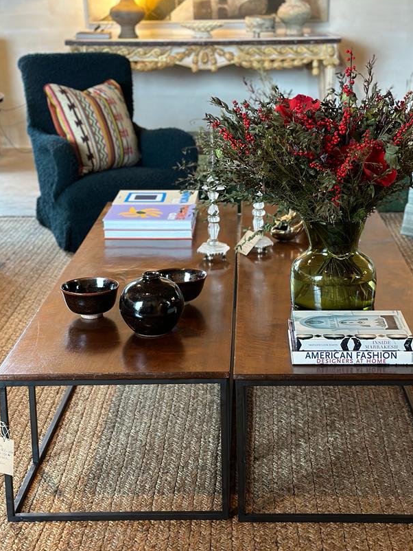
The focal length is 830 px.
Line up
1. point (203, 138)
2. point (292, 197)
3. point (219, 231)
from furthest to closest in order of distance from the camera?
1. point (219, 231)
2. point (203, 138)
3. point (292, 197)

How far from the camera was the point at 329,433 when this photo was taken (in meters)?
2.37

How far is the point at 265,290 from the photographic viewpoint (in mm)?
2370

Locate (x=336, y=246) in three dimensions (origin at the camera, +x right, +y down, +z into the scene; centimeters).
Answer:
(32, -7, 201)

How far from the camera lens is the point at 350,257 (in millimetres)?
2036

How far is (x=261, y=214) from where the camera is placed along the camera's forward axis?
107 inches

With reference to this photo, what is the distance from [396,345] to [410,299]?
0.41 metres

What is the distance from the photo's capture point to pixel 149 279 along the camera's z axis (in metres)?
2.06

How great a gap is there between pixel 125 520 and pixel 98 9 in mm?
4646

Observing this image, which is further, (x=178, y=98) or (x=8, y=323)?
(x=178, y=98)

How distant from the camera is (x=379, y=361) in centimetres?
187

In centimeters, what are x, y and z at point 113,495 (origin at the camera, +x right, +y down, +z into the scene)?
(-23, 55, 210)

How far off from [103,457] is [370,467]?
71cm

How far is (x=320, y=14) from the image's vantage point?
19.3 ft

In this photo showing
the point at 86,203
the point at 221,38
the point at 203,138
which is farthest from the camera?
the point at 221,38

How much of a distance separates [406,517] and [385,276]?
737mm

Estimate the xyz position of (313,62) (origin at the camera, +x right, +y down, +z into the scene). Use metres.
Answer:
(0.70, -1.40, 5.42)

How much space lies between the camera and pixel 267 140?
1.82m

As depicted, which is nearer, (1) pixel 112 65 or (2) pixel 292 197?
(2) pixel 292 197

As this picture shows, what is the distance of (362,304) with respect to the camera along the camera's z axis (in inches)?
81.0

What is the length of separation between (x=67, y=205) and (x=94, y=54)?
96cm

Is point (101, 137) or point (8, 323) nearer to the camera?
point (8, 323)

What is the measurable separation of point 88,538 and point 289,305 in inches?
30.7
